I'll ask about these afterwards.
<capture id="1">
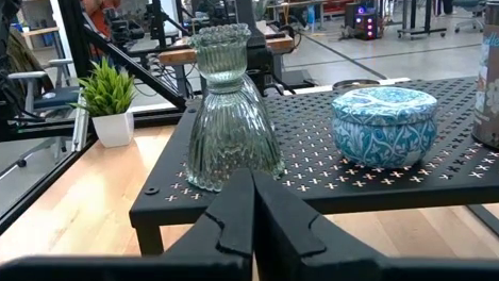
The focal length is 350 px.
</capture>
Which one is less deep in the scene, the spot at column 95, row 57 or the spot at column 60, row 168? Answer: the spot at column 60, row 168
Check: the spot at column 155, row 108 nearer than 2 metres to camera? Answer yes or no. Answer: yes
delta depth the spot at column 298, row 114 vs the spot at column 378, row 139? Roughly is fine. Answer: ~0.12 metres
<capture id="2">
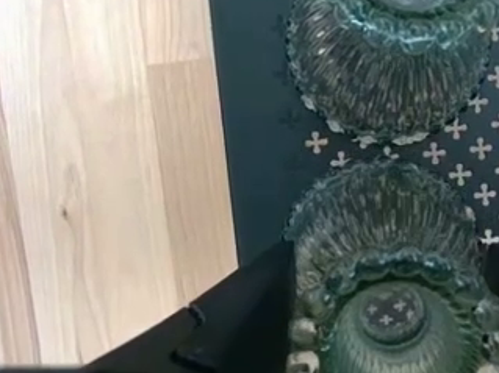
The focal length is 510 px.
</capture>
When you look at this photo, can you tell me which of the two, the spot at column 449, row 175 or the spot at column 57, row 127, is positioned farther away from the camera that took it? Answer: the spot at column 57, row 127
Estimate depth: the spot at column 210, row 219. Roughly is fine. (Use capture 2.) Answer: ~0.33 metres
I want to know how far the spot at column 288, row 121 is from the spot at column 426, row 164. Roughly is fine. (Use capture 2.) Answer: ~0.05 metres
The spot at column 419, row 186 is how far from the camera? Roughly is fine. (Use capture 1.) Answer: ~0.19 metres
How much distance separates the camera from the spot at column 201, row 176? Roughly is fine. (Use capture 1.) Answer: ~0.21 metres
